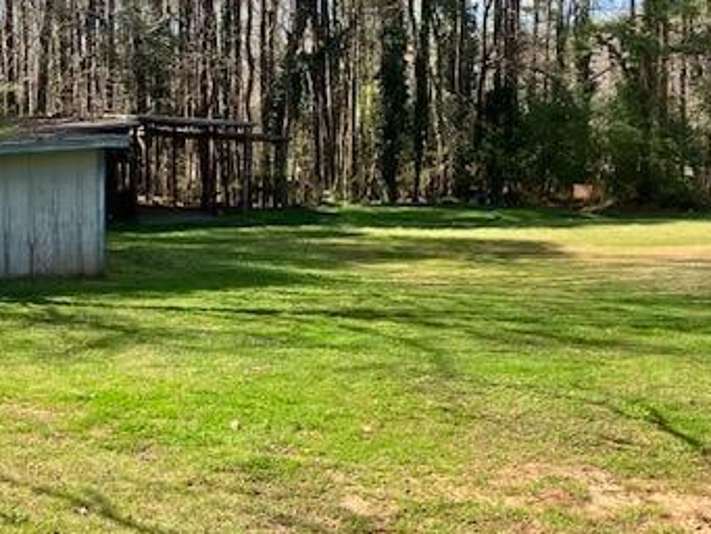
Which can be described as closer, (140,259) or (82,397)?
(82,397)

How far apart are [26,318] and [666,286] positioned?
279 inches

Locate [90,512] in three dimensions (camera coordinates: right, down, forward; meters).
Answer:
(-1.00, 0.92, 3.84)

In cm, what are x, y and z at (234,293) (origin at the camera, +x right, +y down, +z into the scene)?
(-125, 27, 1038)

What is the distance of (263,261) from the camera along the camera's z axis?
14.3m

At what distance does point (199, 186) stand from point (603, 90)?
52.2 feet

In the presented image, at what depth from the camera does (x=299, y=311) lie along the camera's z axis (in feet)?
29.6

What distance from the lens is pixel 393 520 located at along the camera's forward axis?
3.95 m

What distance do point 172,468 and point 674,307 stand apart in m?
6.68

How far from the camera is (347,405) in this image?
5.49m

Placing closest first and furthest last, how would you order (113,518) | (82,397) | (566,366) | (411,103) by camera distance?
(113,518), (82,397), (566,366), (411,103)

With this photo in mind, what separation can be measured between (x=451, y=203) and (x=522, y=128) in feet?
11.2

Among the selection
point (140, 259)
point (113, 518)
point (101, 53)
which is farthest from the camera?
point (101, 53)

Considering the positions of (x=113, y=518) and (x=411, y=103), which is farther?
(x=411, y=103)

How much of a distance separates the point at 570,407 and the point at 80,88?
2560 centimetres

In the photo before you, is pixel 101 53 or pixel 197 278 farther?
pixel 101 53

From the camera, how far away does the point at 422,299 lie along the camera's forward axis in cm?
1018

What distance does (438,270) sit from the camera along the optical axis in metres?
13.8

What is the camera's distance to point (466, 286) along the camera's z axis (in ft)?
37.9

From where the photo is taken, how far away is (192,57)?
3027 centimetres

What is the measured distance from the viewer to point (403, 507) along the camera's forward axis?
4.09 metres

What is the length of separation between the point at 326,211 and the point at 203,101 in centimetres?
599

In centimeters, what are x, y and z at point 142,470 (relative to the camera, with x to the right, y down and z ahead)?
(-91, 86, 432)
